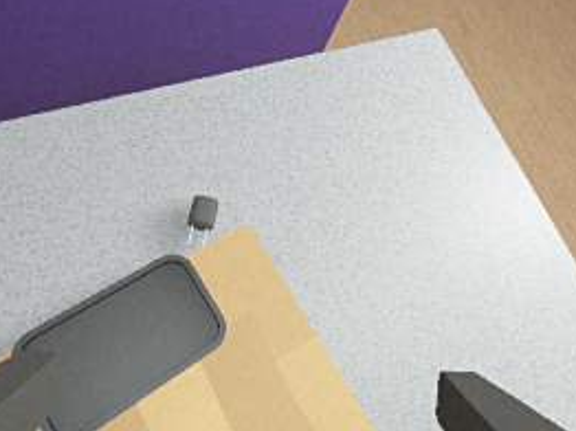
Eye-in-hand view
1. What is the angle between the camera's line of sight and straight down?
23 deg
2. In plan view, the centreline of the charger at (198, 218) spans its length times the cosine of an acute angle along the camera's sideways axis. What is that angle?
81 deg
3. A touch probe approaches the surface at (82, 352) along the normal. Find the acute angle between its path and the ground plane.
90 deg
